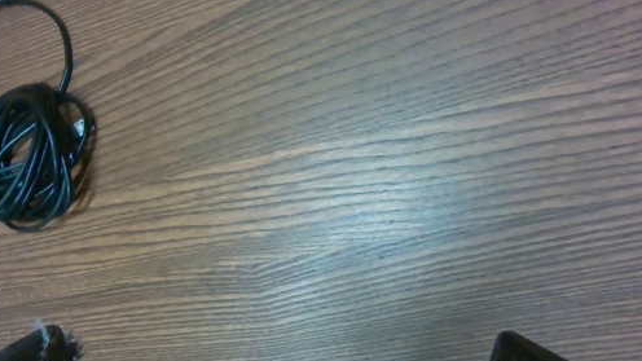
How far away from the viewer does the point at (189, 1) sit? Approximately 32.6 centimeters.
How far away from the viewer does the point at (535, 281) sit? Approximately 24.8 centimeters.
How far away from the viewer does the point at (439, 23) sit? Approximately 28.4 centimeters.
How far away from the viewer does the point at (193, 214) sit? Approximately 29.6 centimeters.
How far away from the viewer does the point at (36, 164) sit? Approximately 29.6 centimeters.
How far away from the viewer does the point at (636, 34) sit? Approximately 26.0 centimeters.
